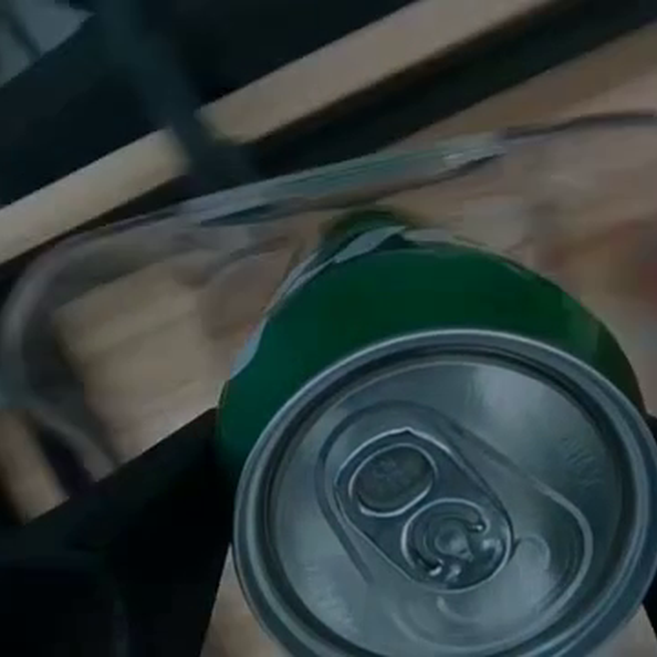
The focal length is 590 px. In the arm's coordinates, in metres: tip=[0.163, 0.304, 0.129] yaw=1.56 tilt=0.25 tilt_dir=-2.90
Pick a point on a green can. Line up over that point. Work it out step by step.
Green can: at (438, 448)
Spot straight below the gripper: (405, 437)
Offset right in the image ~ 0.004 m
Offset up in the image ~ 0.008 m
Image right, in the arm's axes = (cos(yaw), sin(yaw)) = (cos(1.56), sin(1.56)) = (0.011, 1.000)
Image up, in the arm's axes = (-sin(yaw), cos(yaw)) = (-1.000, 0.011)
Move = offset right * image right + offset up * image up = 0.004 * (0.011, 1.000) + 0.008 * (-1.000, 0.011) = (-0.008, 0.004) m
New position = tip + move = (0.163, 0.304) + (-0.008, 0.004) = (0.155, 0.308) m
Distance to move = sqrt((-0.008)**2 + 0.004**2) = 0.009 m
Already lined up (within 0.02 m)? 0.009 < 0.02, so yes
